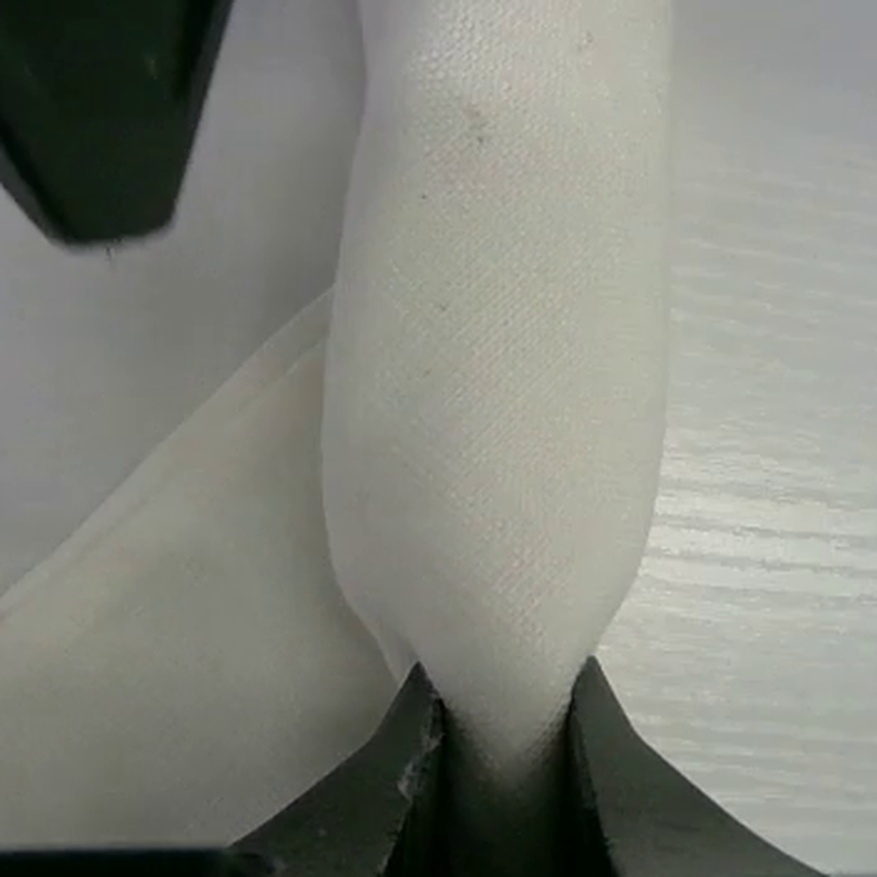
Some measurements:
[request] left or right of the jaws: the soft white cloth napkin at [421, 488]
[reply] Confirmed: left.
